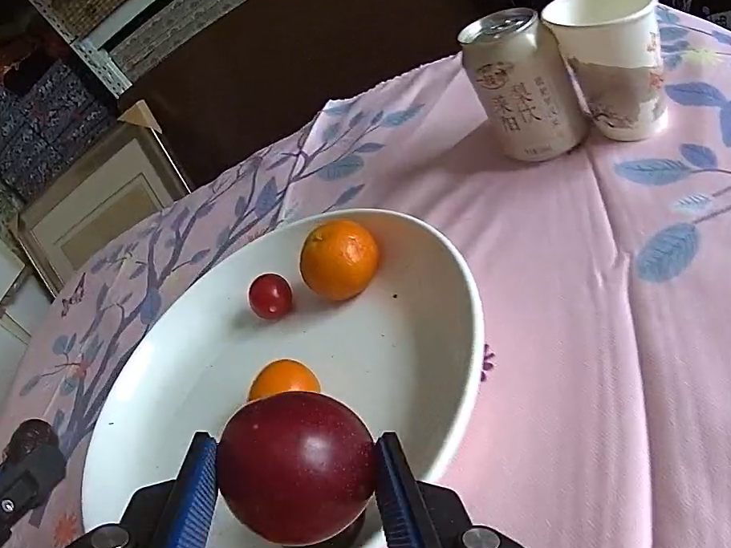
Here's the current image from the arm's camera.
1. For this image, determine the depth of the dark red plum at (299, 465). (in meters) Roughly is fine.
0.11
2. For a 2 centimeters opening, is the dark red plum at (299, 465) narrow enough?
no
